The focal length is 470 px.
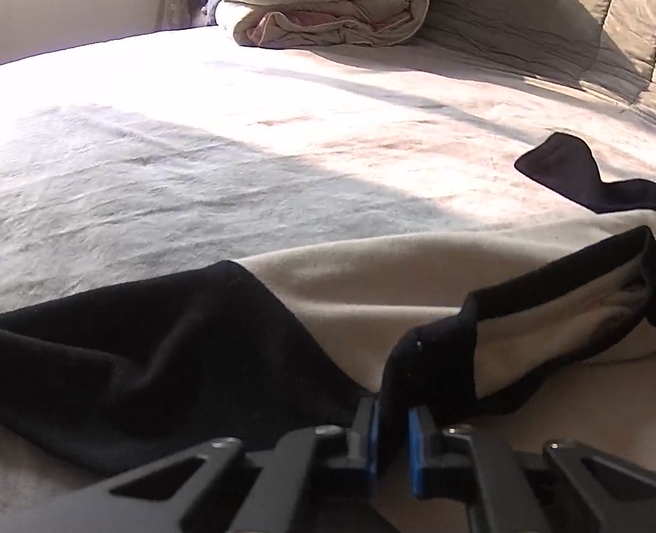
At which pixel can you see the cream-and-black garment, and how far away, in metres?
(333, 281), 0.222 metres

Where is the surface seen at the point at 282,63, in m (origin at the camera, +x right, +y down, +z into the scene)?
(-0.090, -0.372, 0.815)

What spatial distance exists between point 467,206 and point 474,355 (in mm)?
221

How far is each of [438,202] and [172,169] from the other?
227 mm

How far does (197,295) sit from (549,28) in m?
1.03

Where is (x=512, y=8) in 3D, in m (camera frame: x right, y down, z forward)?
(0.419, -0.631, 0.956)

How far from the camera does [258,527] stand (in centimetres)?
6.4

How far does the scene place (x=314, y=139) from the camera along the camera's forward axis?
471mm

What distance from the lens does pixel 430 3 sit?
1148 millimetres

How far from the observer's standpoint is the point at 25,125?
522 mm

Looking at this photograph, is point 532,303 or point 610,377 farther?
point 610,377

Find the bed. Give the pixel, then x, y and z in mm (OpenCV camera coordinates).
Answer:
[206, 135], at (-128, -135, 468)

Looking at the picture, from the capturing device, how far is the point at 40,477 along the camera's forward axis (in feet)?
0.48

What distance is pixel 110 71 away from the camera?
0.79 meters

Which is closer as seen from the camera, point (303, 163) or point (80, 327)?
point (80, 327)

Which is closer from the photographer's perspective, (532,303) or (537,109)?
(532,303)

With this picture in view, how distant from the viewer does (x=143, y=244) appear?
0.952 feet

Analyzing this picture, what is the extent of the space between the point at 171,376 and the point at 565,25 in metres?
1.05

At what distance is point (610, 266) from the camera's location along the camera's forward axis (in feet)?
0.64
